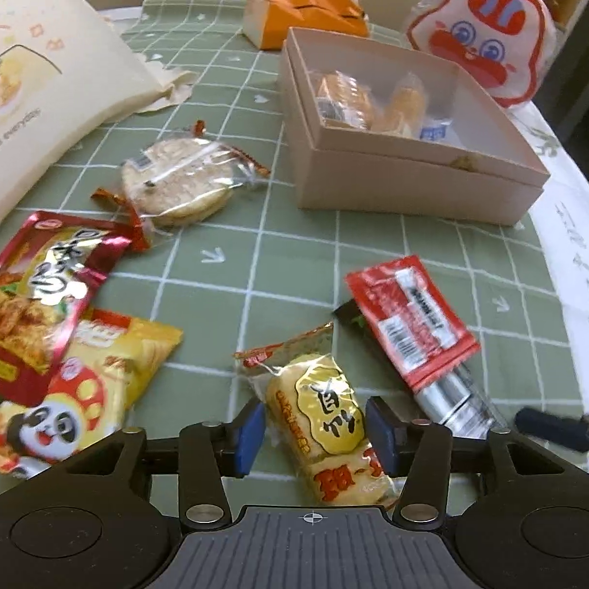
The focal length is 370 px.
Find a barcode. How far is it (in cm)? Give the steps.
Position in the image: (395, 330)
Endpoints: (390, 318), (415, 368)
Size in the image = √((415 - 390)² + (368 - 318)²) = 56 px
Actual size ≈ 3.0 cm
Depth = focal length · actual size / size in the image = 370 · 3.0 / 56 = 19.8 cm
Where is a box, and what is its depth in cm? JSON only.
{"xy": [487, 175], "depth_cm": 23.0}
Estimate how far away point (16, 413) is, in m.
0.124
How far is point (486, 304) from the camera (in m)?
0.237
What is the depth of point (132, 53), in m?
0.231
